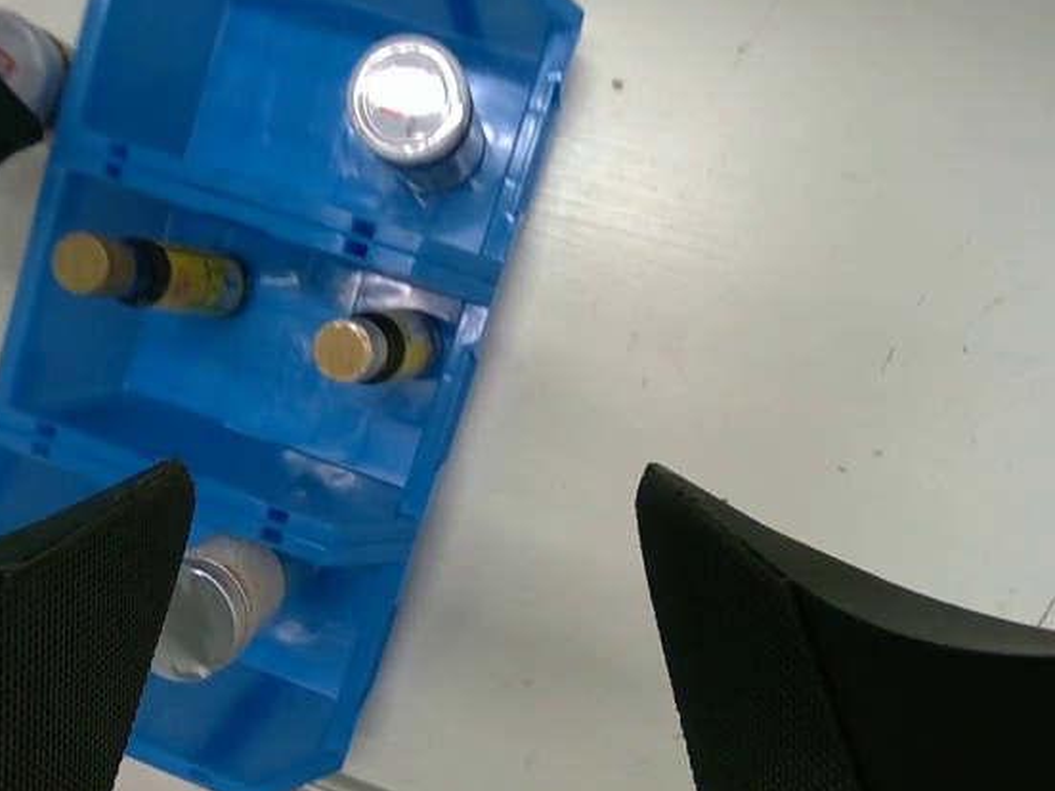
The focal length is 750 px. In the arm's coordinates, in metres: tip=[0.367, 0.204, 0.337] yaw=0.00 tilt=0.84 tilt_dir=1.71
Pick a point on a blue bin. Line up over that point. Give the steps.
Blue bin: pixel (203, 134)
Where the gripper would land: (512, 393)
Gap right in the image ~ -0.201 m
Gap up in the image ~ 0.165 m
Image right, in the arm's axes = (cos(yaw), sin(yaw)) = (cos(0.00), sin(0.00)) = (1.000, 0.000)
Image up, in the arm's axes = (-sin(yaw), cos(yaw)) = (0.000, 1.000)
Move = gap right * image right + gap up * image up = -0.201 * (1.000, 0.000) + 0.165 * (0.000, 1.000) = (-0.201, 0.165) m
Target = tip + move = (0.367, 0.204) + (-0.201, 0.165) = (0.166, 0.369) m
Distance to move = sqrt((-0.201)**2 + 0.165**2) = 0.260 m
Lined up to begin with (within 0.02 m)? 0.260 >= 0.02, so no
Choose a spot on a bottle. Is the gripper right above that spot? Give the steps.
Bottle: pixel (144, 272)
Where the gripper would land: (512, 393)
Gap right in the image ~ -0.174 m
Gap up in the image ~ 0.064 m
Image right, in the arm's axes = (cos(yaw), sin(yaw)) = (cos(0.00), sin(0.00)) = (1.000, 0.000)
Image up, in the arm's axes = (-sin(yaw), cos(yaw)) = (0.000, 1.000)
Move = gap right * image right + gap up * image up = -0.174 * (1.000, 0.000) + 0.064 * (0.000, 1.000) = (-0.174, 0.064) m
Target = tip + move = (0.367, 0.204) + (-0.174, 0.064) = (0.193, 0.268) m
Distance to move = sqrt((-0.174)**2 + 0.064**2) = 0.185 m
Lined up (within 0.02 m)? 0.185 >= 0.02, so no
